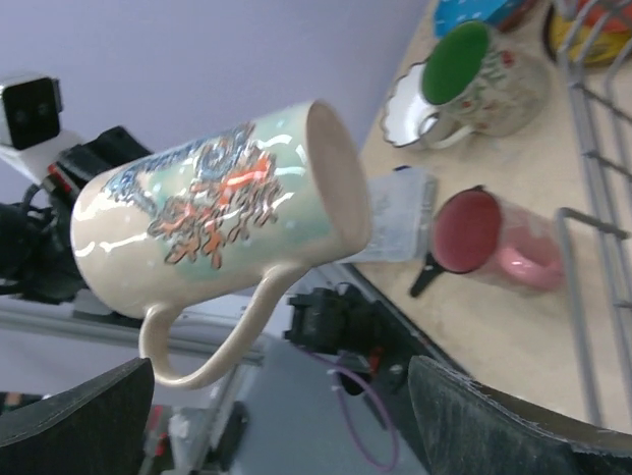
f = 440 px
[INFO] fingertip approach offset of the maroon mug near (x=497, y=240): 9 in
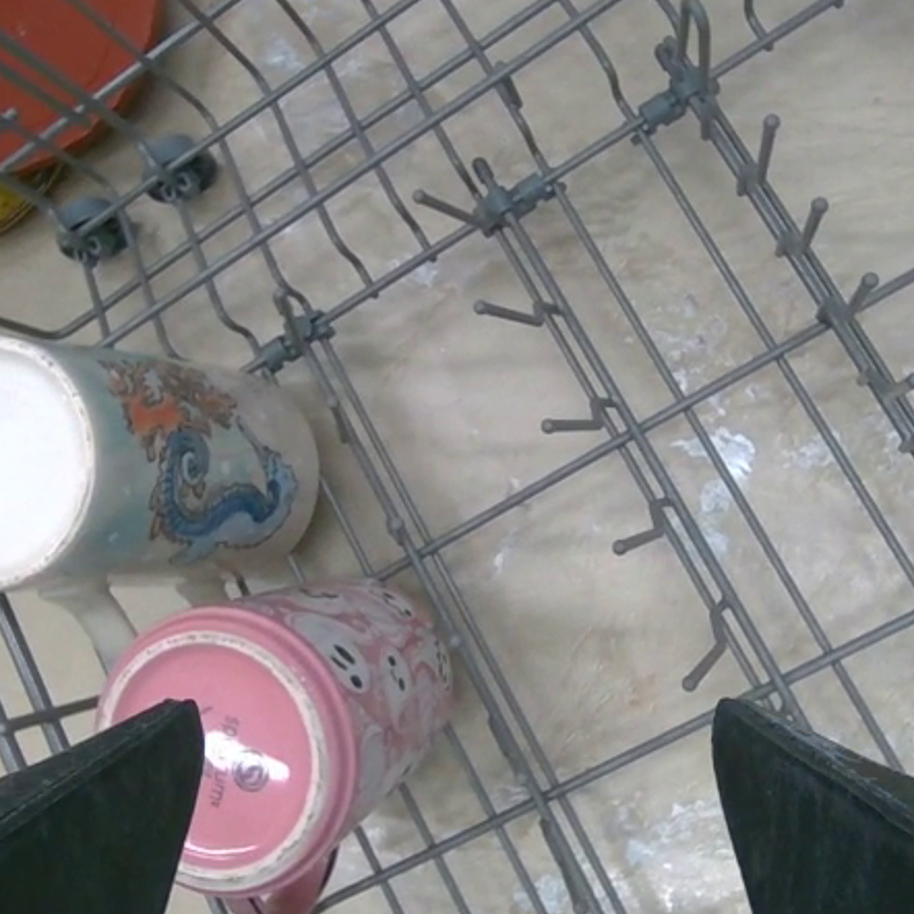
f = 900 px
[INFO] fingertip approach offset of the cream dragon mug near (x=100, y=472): 4 in
